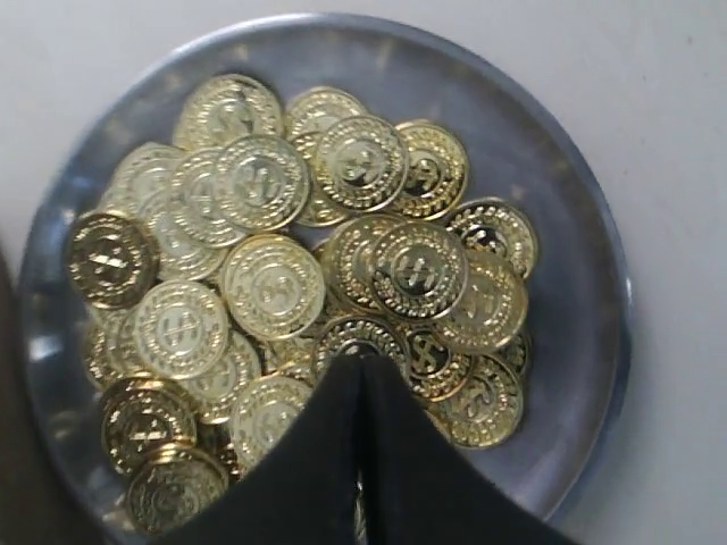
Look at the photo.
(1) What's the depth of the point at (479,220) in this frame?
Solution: 0.189 metres
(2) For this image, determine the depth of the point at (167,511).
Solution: 0.193 metres
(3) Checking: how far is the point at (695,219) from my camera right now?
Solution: 0.185 metres
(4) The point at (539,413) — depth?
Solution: 0.188 metres
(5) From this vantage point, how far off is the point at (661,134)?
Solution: 0.186 metres
